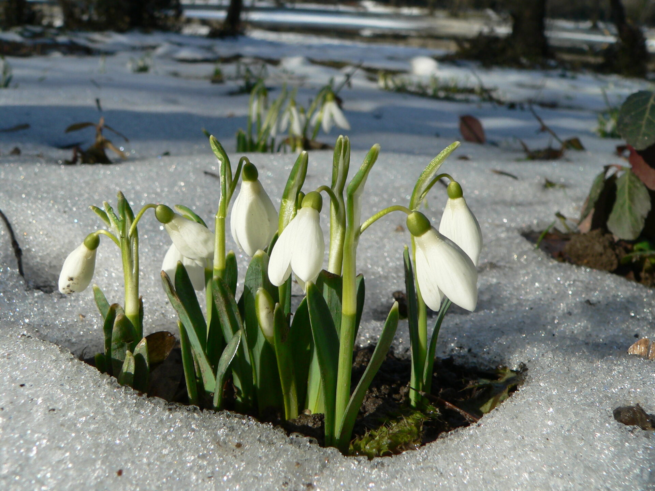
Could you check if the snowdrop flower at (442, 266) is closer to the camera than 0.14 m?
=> no
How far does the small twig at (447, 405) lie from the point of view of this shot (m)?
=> 0.250 m
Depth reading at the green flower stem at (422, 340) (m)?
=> 0.240 m
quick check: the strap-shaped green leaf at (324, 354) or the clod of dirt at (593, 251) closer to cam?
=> the strap-shaped green leaf
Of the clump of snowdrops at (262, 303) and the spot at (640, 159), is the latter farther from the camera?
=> yes
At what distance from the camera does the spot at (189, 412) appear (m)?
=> 0.229 m
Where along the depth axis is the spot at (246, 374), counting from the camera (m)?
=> 0.240 m
